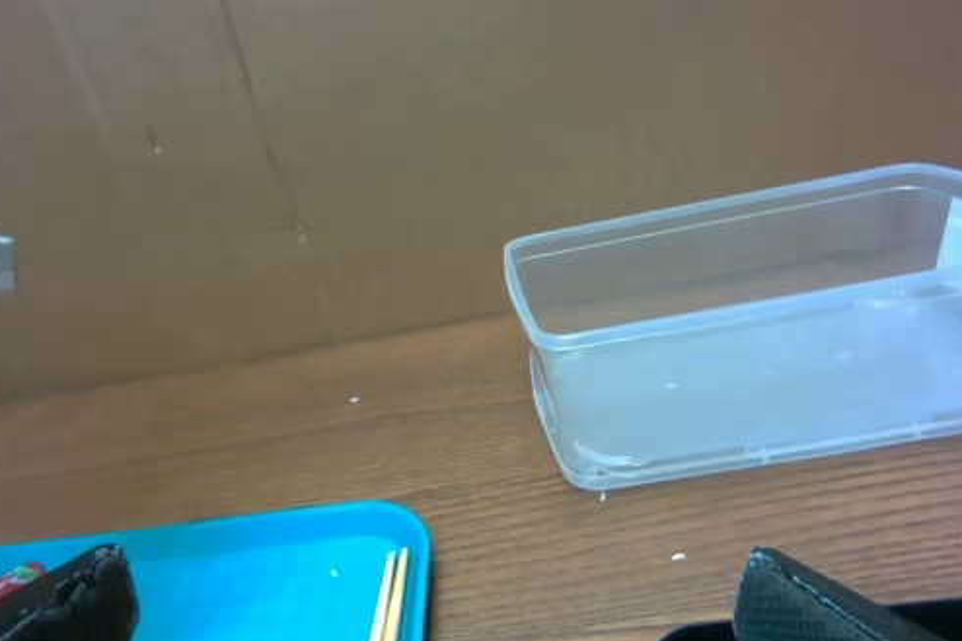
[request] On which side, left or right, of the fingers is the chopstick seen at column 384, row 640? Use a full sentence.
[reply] To line up with the chopstick seen at column 384, row 640, the gripper must shift left.
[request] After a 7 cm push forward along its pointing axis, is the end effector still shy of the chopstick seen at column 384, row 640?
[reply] Yes
